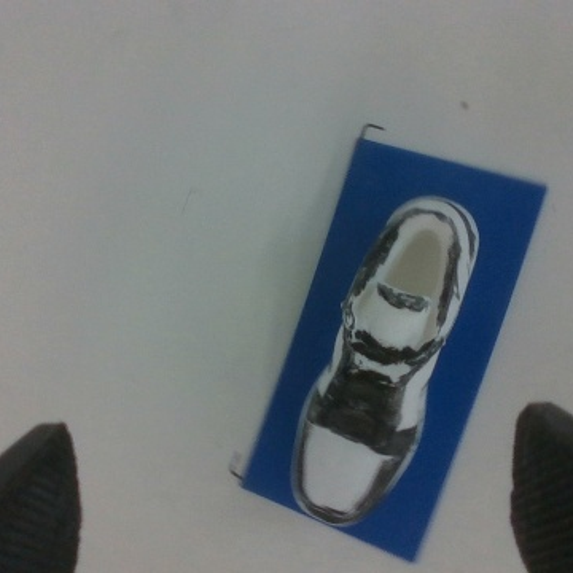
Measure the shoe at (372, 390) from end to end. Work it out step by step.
True size ≈ 17.1 cm
Edge pixels: (328, 523), (436, 200)
Size in the image = √((436 - 328)² + (523 - 200)²) = 341 px
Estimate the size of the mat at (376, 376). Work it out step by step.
True size ≈ 19.3 cm
Edge pixels: (323, 522), (455, 164)
Size in the image = √((455 - 323)² + (522 - 164)²) = 382 px
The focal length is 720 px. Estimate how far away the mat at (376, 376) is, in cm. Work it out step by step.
Depth = focal length × true size / size in the image = 720 × 19.3 / 382 = 36.4 cm
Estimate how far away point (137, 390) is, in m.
0.408
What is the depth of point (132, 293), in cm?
41.4
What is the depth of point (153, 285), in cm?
41.1
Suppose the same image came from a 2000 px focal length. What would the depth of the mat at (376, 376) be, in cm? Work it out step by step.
Depth = focal length × true size / size in the image = 2000 × 19.3 / 382 = 101.0 cm
